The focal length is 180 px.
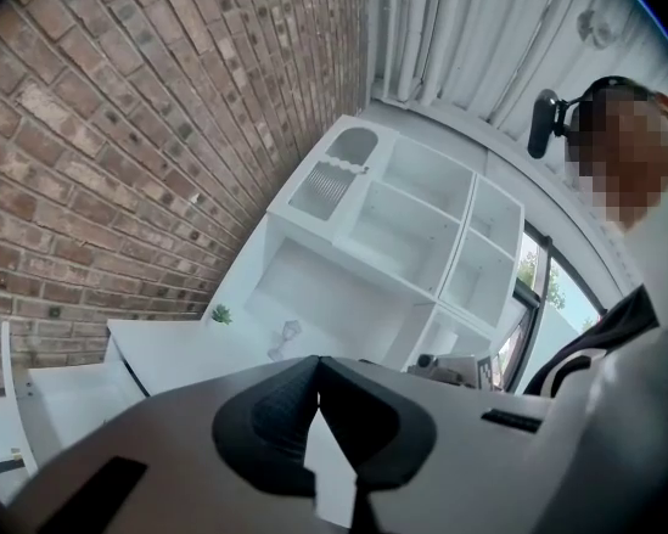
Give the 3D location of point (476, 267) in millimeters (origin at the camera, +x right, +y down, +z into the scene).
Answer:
(694, -1, 790)

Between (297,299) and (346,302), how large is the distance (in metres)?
0.237

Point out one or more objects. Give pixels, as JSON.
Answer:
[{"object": "white open drawer", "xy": [63, 391]}]

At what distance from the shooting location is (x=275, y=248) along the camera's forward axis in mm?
873

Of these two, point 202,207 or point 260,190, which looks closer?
point 202,207

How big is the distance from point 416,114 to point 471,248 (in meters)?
1.332

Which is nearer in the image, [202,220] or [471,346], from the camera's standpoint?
[202,220]

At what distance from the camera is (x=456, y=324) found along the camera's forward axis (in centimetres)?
58.8

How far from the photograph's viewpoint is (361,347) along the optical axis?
82.4cm

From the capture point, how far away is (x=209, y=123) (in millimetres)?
381

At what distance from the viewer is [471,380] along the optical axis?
161 mm

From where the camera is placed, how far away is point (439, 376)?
0.189 metres

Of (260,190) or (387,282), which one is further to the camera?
(260,190)

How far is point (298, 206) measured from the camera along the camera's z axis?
2.217 ft

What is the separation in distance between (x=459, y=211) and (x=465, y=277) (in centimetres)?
32.8

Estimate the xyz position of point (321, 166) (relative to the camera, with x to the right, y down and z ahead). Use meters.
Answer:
(-0.045, -0.425, 0.715)

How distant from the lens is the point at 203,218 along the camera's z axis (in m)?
0.549

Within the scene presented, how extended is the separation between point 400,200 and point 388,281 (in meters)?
0.342
